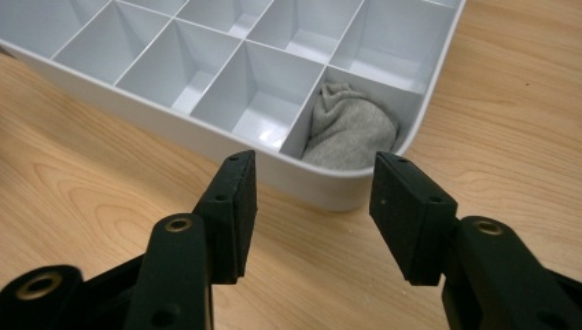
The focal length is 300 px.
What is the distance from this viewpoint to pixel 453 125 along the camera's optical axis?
225 mm

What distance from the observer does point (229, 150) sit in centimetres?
16.7

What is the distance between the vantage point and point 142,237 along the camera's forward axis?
0.693ft

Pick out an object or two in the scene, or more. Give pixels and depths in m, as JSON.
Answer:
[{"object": "balled grey sock", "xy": [350, 131], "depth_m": 0.188}]

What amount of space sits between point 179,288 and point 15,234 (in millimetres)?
253

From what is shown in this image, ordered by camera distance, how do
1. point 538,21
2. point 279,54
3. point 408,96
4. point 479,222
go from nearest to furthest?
point 479,222, point 408,96, point 279,54, point 538,21

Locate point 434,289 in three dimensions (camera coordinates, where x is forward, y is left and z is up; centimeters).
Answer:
(18.0, -8.8, -7.6)

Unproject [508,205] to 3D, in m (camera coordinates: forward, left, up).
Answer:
(0.197, -0.145, -0.027)

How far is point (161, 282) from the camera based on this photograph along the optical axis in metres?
0.053

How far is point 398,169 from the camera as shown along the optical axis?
8.7cm

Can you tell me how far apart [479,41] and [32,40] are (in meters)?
0.374

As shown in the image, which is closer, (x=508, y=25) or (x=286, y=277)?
(x=286, y=277)

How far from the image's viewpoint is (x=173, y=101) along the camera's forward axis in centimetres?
25.2

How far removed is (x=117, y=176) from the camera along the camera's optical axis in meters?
0.233

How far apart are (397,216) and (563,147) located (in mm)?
209

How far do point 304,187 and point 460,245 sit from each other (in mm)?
106

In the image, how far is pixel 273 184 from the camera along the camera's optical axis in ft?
0.665

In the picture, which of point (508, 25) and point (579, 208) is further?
point (508, 25)
